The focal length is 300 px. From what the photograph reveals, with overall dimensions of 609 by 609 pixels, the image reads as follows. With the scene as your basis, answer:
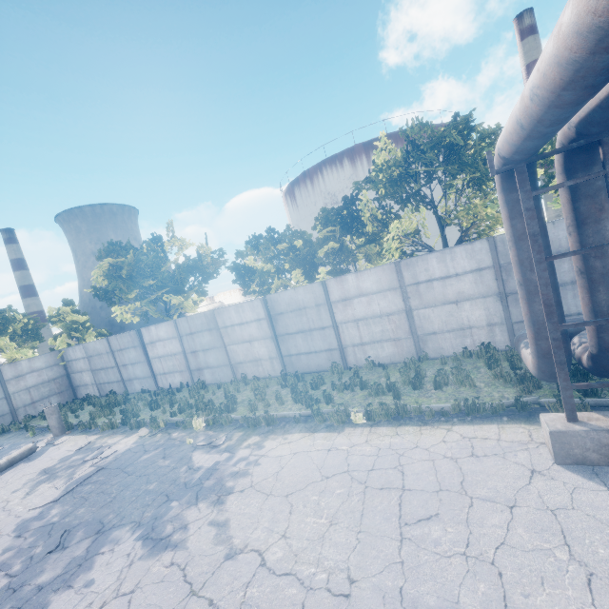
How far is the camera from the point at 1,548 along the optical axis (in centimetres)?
670

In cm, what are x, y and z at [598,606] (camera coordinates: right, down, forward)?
(297, 305, 308)

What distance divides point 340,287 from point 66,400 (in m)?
21.1

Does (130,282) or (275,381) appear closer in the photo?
(275,381)

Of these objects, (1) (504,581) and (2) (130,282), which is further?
(2) (130,282)

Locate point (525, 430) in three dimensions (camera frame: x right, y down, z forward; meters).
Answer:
(4.32, 2.46, 5.95)

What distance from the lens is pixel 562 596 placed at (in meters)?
3.24

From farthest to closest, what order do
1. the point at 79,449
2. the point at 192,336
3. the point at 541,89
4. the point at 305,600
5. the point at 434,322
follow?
the point at 192,336 > the point at 79,449 > the point at 434,322 > the point at 305,600 > the point at 541,89

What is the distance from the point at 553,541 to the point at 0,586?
9114 millimetres

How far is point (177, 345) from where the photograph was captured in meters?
16.2

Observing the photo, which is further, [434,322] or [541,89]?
[434,322]

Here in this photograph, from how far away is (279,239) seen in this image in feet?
67.1

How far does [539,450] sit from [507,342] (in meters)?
5.32

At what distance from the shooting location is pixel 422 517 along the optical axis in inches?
183

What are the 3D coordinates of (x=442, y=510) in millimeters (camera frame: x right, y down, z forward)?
(2108, 3158, 4668)

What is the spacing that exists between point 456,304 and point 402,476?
6.55 metres

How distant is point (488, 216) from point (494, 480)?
29.7ft

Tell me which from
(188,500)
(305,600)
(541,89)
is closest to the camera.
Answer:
(541,89)

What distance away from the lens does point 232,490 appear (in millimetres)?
6543

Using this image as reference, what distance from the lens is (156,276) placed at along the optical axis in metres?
17.3

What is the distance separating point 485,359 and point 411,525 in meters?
6.29

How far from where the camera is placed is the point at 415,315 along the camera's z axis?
1090 centimetres

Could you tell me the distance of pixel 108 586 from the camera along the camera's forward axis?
4930 millimetres
